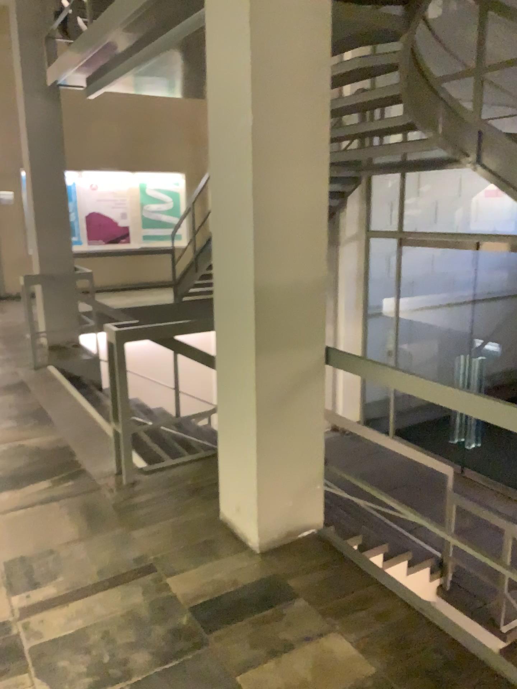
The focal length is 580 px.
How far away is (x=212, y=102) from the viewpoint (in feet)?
7.91

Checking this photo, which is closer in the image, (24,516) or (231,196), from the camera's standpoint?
(231,196)

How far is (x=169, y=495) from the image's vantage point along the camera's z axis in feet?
10.2

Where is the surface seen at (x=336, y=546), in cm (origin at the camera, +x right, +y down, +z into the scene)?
(36, 95, 260)

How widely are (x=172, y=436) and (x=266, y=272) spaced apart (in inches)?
75.1

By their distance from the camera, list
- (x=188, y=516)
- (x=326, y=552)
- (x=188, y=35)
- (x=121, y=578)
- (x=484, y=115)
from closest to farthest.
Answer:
(x=121, y=578) → (x=326, y=552) → (x=188, y=516) → (x=188, y=35) → (x=484, y=115)

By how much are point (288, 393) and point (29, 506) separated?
155cm

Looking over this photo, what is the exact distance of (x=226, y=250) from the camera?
252 centimetres

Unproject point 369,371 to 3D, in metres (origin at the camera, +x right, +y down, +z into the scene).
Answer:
(0.46, 0.14, 2.39)

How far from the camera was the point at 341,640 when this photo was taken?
6.73ft

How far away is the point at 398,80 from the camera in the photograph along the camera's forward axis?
4113 millimetres

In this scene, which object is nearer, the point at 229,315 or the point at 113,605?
the point at 113,605

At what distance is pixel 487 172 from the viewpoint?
14.1ft

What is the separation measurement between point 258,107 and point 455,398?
1.32 m

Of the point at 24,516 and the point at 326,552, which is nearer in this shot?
the point at 326,552

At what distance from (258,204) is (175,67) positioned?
2.56m

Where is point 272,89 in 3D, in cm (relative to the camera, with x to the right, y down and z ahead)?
(6, -95, 221)

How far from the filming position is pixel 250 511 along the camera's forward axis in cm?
263

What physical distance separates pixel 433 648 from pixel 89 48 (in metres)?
4.48

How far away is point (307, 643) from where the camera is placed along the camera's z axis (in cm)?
204

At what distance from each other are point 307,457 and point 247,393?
44cm

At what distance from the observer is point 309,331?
253cm

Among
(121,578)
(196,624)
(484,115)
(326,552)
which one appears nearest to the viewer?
(196,624)
